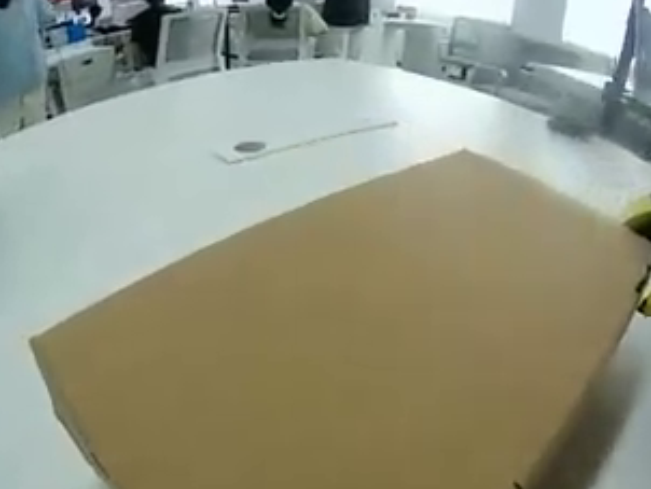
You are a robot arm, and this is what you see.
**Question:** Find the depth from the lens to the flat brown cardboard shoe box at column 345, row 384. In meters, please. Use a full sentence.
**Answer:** The camera sees the flat brown cardboard shoe box at column 345, row 384 at a depth of 0.124 m.

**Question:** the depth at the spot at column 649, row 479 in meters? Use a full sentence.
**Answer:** In this image, the depth of the spot at column 649, row 479 is roughly 0.187 m.

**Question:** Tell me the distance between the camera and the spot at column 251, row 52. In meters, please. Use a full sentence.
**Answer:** Relative to the camera, the spot at column 251, row 52 sits at a depth of 3.156 m.

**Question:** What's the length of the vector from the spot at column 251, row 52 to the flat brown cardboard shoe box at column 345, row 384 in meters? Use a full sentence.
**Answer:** A string stretched from the spot at column 251, row 52 to the flat brown cardboard shoe box at column 345, row 384 would measure 3.425 m.

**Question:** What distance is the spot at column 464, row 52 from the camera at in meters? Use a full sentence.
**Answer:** Seen from the camera, the spot at column 464, row 52 lies at a depth of 3.929 m.

